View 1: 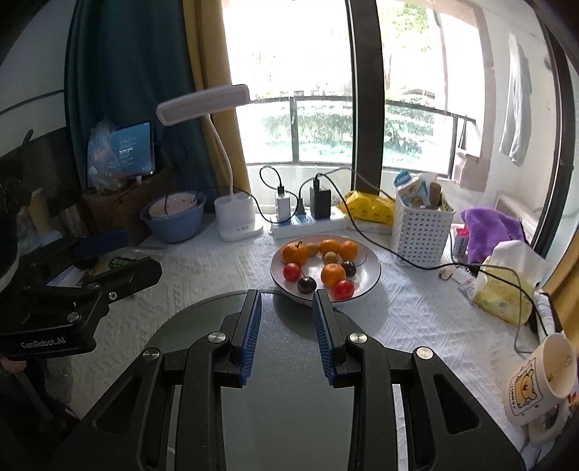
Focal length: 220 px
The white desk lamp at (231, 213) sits 50cm from the camera.
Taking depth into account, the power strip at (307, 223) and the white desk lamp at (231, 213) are 17cm apart.
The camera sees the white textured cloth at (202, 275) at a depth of 38cm.
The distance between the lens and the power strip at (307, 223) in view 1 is 48cm.
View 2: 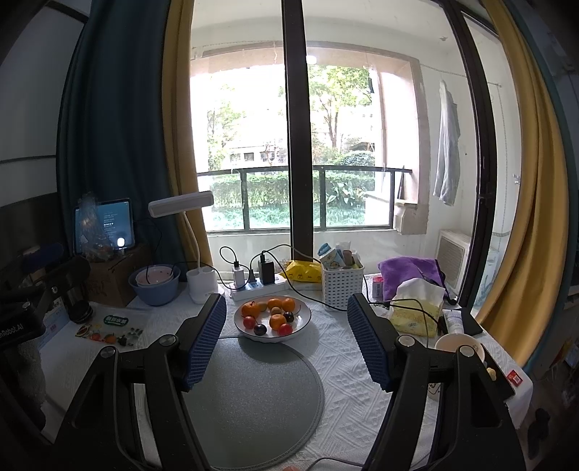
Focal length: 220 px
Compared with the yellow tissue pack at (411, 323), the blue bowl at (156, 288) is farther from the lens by 11cm.
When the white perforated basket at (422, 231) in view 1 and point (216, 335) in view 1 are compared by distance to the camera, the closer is point (216, 335) in view 1.
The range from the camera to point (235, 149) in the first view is 47cm.
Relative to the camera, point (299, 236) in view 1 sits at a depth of 48cm.
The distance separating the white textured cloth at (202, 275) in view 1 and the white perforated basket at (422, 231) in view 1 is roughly 39cm.
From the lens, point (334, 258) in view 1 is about 37cm away.
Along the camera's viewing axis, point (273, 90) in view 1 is 145cm out.
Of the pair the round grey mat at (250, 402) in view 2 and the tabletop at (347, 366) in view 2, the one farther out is the tabletop.
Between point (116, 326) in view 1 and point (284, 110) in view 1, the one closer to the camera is point (116, 326) in view 1.
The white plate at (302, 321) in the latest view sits 48cm from the camera.
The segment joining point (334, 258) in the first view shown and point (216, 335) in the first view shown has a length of 31cm.
